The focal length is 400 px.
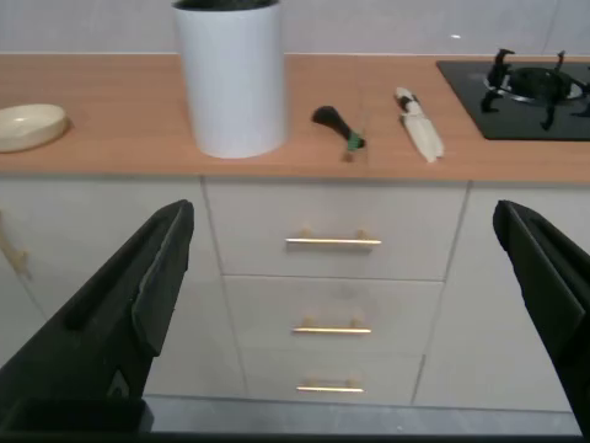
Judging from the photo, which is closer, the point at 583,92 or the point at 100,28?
the point at 583,92

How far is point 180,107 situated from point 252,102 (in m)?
0.25

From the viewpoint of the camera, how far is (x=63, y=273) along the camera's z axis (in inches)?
29.76

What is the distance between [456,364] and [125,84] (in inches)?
35.01

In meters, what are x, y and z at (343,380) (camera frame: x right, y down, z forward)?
(0.107, 0.350, 0.880)

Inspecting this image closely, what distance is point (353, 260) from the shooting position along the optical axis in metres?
0.65

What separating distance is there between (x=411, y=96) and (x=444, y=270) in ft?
0.97

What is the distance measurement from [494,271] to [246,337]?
476 millimetres

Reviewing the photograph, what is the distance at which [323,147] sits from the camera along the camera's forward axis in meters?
0.58

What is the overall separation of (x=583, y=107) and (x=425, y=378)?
60.7 centimetres

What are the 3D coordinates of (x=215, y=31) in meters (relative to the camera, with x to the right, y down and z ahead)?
(-0.089, -0.215, 0.463)

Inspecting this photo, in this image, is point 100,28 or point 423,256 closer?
point 423,256

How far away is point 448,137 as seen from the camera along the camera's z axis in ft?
1.96

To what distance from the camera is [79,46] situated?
1048 millimetres

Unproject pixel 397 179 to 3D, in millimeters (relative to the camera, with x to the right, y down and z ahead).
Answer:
(141, -57, 545)

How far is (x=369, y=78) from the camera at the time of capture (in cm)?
81.2

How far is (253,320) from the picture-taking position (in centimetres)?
76.8

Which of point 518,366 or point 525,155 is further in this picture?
point 518,366

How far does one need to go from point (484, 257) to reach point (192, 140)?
48.8cm

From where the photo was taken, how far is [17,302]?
2.740 ft

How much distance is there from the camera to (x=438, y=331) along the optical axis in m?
0.75
